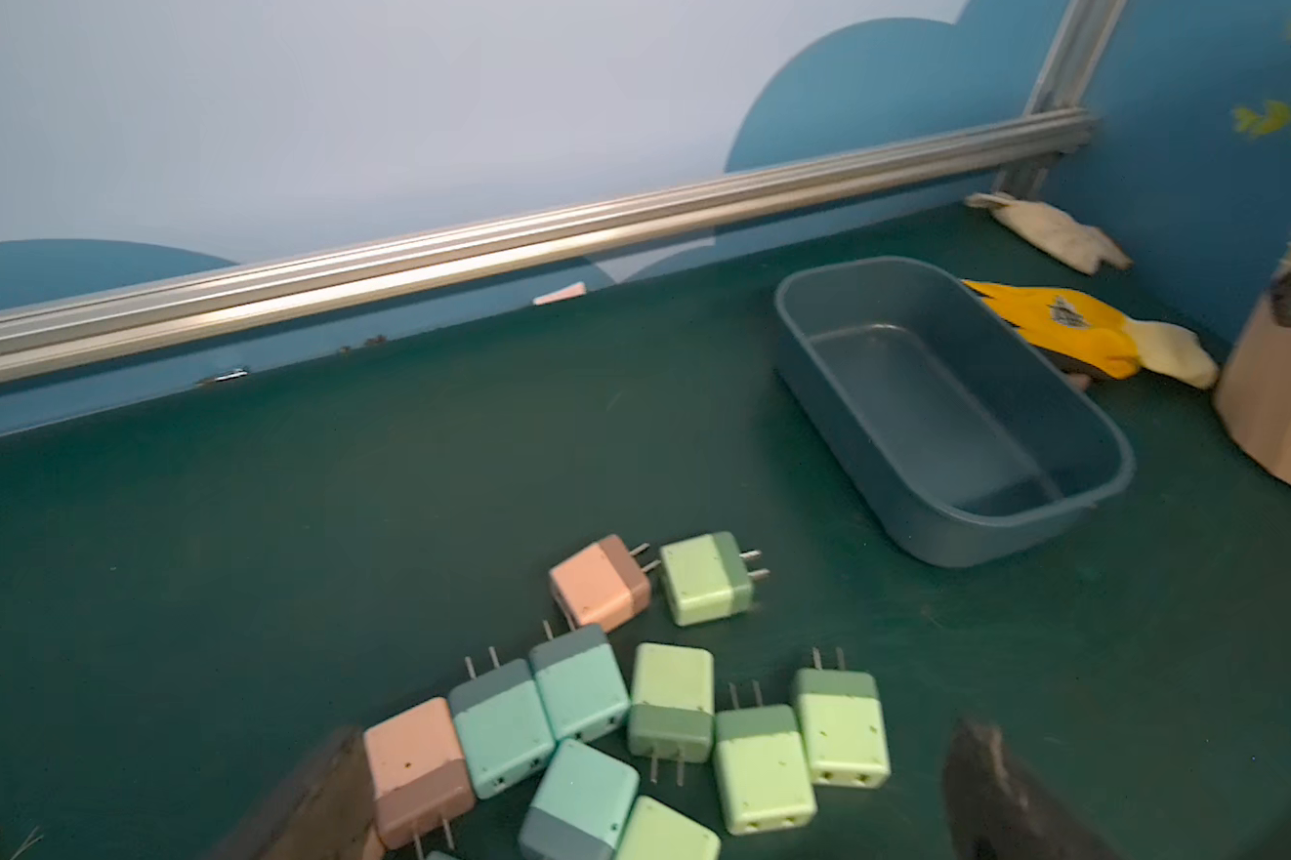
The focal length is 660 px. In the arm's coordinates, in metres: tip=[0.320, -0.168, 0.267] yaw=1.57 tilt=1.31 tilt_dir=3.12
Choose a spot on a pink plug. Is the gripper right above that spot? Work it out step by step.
Pink plug: at (416, 769)
Going straight down, the gripper lands: below the image
Gap right in the image ≈ -0.092 m
Gap up in the image ≈ 0.062 m
Image right, in the arm's axes = (cos(yaw), sin(yaw)) = (cos(1.57), sin(1.57)) = (0.001, 1.000)
Image up, in the arm's axes = (-sin(yaw), cos(yaw)) = (-1.000, 0.001)
Move = gap right · image right + gap up · image up = -0.092 · (0.001, 1.000) + 0.062 · (-1.000, 0.001) = (-0.062, -0.092) m
Target = tip + move = (0.320, -0.168) + (-0.062, -0.092) = (0.258, -0.260) m
Distance to move = √((-0.062)² + (-0.092)²) = 0.111 m
Lined up (within 0.02 m)? 0.111 ≥ 0.02, so no
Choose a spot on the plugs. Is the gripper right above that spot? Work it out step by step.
Plugs: at (669, 703)
Going straight down, the gripper lands: below the image
Gap right in the image ≈ 0.020 m
Gap up in the image ≈ 0.091 m
Image right, in the arm's axes = (cos(yaw), sin(yaw)) = (cos(1.57), sin(1.57)) = (0.001, 1.000)
Image up, in the arm's axes = (-sin(yaw), cos(yaw)) = (-1.000, 0.001)
Move = gap right · image right + gap up · image up = 0.020 · (0.001, 1.000) + 0.091 · (-1.000, 0.001) = (-0.091, 0.020) m
Target = tip + move = (0.320, -0.168) + (-0.091, 0.020) = (0.229, -0.148) m
Distance to move = √((-0.091)² + 0.020²) = 0.093 m
Lined up (within 0.02 m)? 0.093 ≥ 0.02, so no
